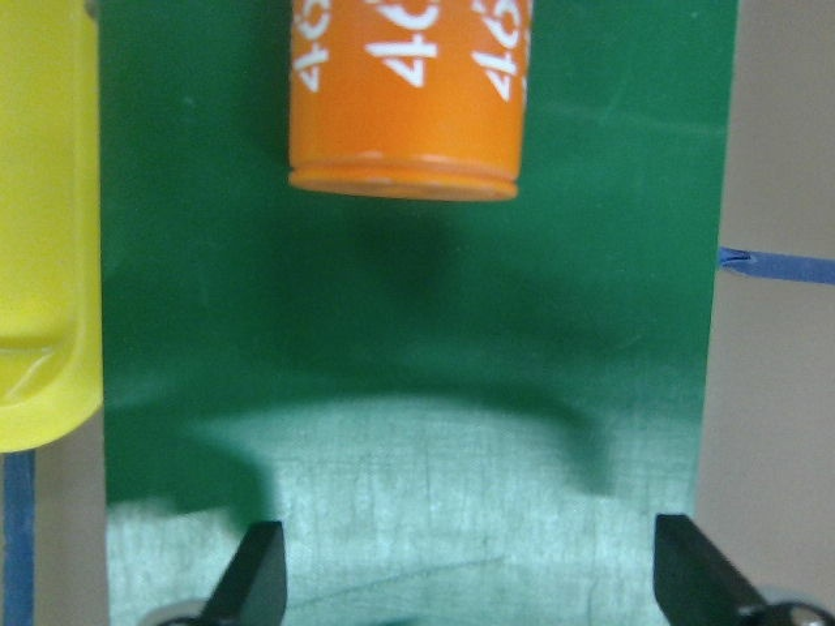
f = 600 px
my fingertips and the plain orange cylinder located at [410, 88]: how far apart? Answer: It measures 113 millimeters.
